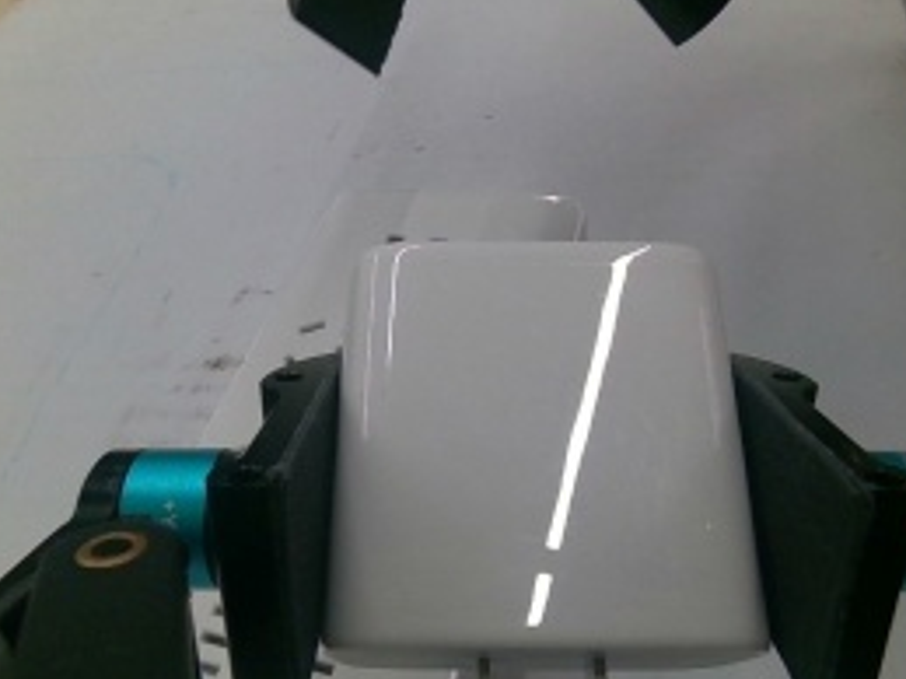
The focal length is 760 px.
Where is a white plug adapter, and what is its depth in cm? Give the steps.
Pixel: (540, 509)
Endpoints: (545, 243), (545, 663)
Apparent size = 663 - 243 = 420 px
Physical size: about 4.6 cm
Depth = focal length * physical size / apparent size = 760 * 4.6 / 420 = 8.3 cm
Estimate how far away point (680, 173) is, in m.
0.288
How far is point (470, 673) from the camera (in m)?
0.166
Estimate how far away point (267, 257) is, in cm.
29.5
